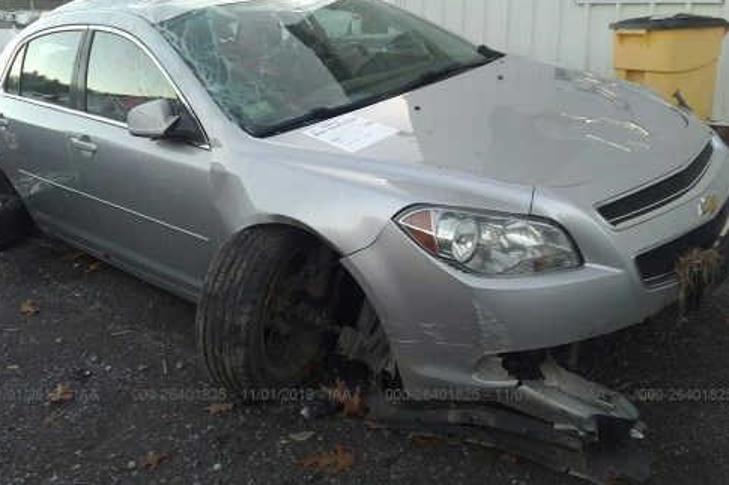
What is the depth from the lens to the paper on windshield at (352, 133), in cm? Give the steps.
Edges: (305, 134), (399, 130)
Physical span across the line of sight ≈ 36.8 cm
Apparent span = √((399 − 305)² + (134 − 130)²) = 94 px
Focal length ≈ 680 px
Distance from the camera = focal length × physical span / apparent span = 680 × 36.8 / 94 = 266.2 cm
